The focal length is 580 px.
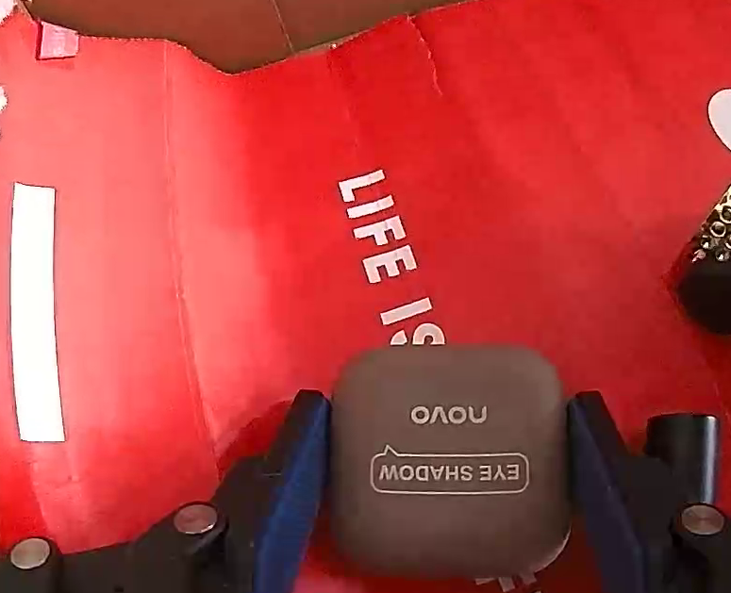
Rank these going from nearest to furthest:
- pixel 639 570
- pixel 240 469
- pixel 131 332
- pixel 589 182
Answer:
pixel 639 570 → pixel 240 469 → pixel 131 332 → pixel 589 182

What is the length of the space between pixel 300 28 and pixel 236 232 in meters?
0.072

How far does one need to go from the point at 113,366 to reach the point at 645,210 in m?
0.133

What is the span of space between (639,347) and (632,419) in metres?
0.017

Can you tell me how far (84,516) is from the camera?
3.91 inches

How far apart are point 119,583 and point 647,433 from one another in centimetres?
10.1

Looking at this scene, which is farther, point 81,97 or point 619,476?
point 81,97

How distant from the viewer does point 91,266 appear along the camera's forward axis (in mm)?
121

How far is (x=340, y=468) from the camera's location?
0.108 meters

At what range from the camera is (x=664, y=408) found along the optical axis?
0.118 m

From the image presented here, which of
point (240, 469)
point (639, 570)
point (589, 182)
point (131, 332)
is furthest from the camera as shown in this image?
point (589, 182)

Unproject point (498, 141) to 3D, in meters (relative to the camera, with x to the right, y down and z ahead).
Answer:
(0.036, -0.042, 0.152)

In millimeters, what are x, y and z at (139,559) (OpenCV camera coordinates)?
(-32, 37, 71)

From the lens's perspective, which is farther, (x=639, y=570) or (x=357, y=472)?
(x=357, y=472)

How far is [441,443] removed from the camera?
0.106 m

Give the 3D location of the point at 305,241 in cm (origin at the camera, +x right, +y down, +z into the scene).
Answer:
(-1.6, -1.4, 15.0)

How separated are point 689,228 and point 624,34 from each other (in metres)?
0.072

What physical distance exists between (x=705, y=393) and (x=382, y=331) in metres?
0.078

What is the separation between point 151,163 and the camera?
139 millimetres

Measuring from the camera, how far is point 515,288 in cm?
13.6

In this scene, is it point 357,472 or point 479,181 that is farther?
point 479,181

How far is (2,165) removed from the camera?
11.0 centimetres

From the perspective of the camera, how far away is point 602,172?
143mm
